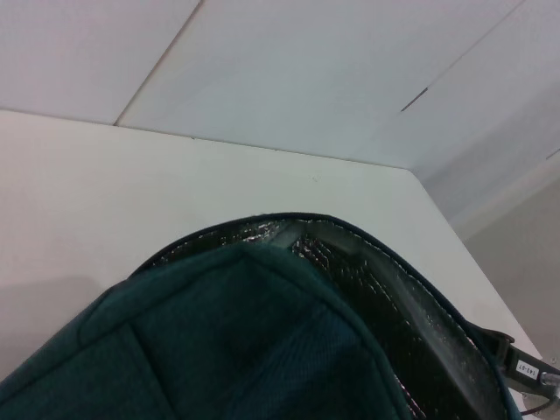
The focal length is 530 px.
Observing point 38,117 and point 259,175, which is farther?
point 259,175

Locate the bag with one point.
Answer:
(246, 342)

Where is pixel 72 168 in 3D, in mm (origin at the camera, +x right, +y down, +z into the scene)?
(-156, -34, 415)

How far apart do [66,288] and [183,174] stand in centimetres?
18.2

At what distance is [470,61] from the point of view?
26.59 inches

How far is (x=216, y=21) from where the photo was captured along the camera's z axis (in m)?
0.422

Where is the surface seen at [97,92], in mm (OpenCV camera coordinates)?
(-142, -97, 431)

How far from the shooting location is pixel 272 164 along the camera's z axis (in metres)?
0.630

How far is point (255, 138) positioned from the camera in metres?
0.604

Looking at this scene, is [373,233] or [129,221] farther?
[373,233]

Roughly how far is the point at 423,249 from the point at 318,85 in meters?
0.329

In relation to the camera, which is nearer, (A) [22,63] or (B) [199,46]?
(A) [22,63]

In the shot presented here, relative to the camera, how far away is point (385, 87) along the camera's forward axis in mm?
635

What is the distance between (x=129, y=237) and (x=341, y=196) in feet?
1.165

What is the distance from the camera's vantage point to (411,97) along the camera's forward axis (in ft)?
2.262

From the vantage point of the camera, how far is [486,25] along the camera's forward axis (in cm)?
61.5

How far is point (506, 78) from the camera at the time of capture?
773 millimetres

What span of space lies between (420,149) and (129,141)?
0.534 metres
